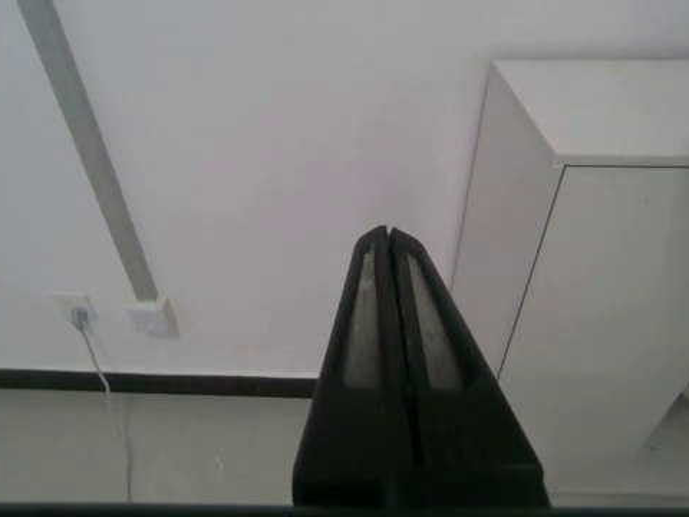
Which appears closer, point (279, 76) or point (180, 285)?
point (279, 76)

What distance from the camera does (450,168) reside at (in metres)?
0.76

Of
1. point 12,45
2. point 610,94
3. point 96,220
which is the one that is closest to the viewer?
point 610,94

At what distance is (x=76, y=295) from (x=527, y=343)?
86.8cm

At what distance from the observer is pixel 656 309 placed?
53.6 centimetres

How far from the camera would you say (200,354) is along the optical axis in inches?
42.29

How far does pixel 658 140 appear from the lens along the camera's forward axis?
1.433 feet

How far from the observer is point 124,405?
1144mm

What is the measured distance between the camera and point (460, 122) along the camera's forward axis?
2.330 feet

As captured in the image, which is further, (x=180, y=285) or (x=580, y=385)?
(x=180, y=285)

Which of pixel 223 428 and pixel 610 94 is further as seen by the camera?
pixel 223 428

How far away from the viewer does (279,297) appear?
953 mm

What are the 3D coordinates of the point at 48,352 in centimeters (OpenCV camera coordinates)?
(-68.4, 21.7, 109.5)

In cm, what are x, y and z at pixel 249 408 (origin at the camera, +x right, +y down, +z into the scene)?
(-22.9, 36.0, 113.5)

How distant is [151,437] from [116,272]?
1.376ft

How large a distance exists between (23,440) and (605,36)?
138.3 centimetres

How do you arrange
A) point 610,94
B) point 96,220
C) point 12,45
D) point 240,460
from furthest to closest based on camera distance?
point 240,460 → point 96,220 → point 12,45 → point 610,94

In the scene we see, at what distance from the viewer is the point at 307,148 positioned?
29.43 inches

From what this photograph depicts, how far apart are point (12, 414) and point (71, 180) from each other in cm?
69.3

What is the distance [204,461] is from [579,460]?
2.506 feet

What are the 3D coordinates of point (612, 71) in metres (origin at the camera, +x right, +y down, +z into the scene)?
(0.337, -0.236, 0.592)

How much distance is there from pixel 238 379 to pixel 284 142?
615 millimetres

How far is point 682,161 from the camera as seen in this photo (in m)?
0.42
